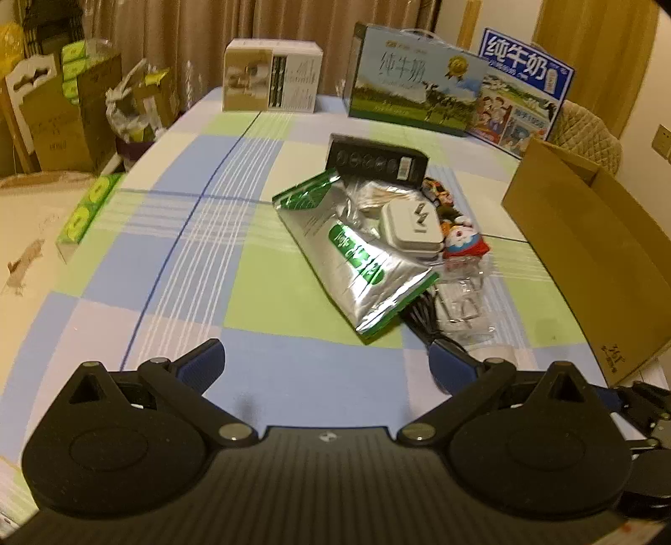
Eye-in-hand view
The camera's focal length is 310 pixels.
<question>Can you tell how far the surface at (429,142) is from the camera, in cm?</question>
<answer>The camera is 56.9 cm from the surface at (429,142).</answer>
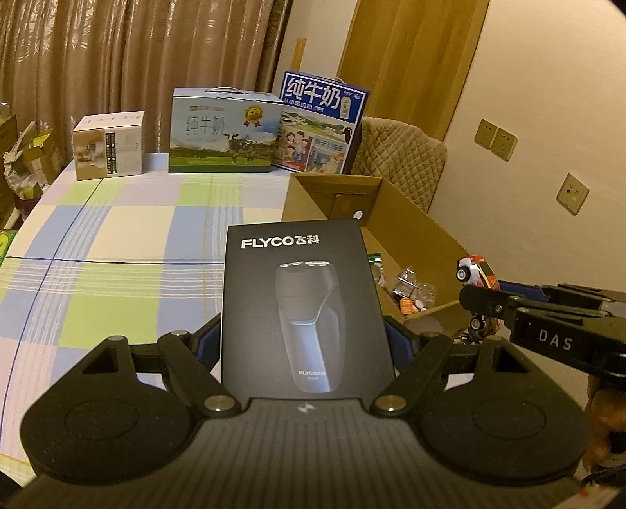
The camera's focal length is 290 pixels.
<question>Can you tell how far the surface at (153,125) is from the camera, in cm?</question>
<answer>The camera is 135.2 cm from the surface at (153,125).</answer>
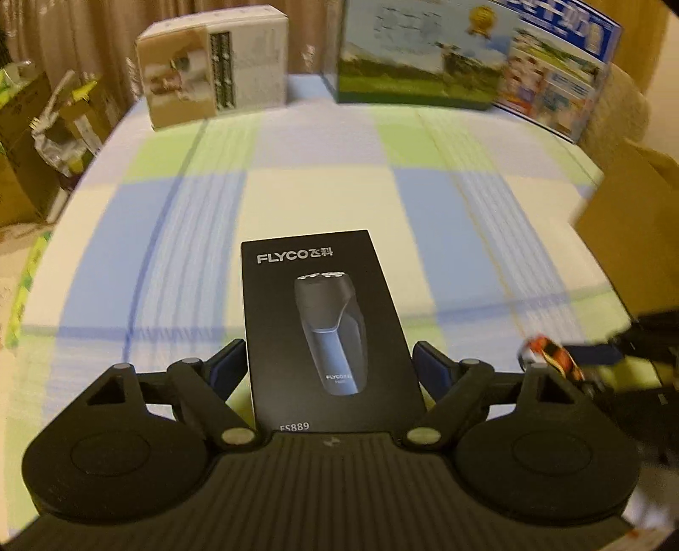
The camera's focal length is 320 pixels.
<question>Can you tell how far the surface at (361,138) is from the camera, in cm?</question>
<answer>The camera is 34.6 cm from the surface at (361,138).</answer>
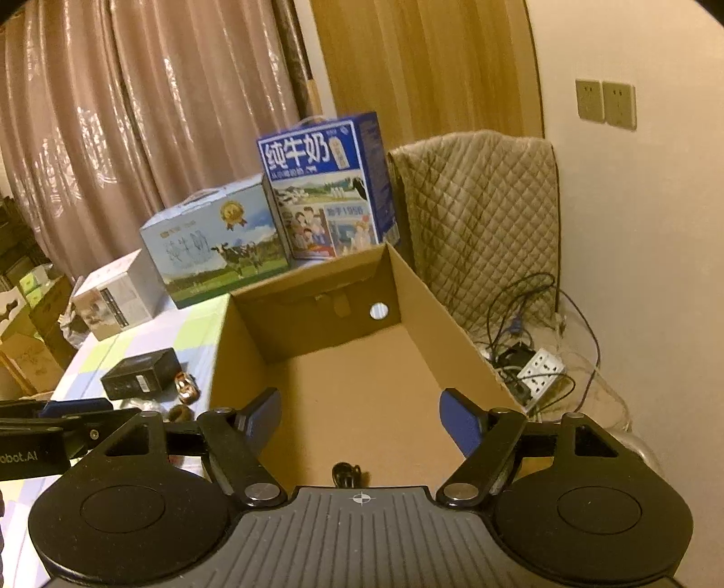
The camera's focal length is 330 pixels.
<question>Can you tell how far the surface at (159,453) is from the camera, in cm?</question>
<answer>The camera is 6.3 cm from the surface at (159,453).</answer>
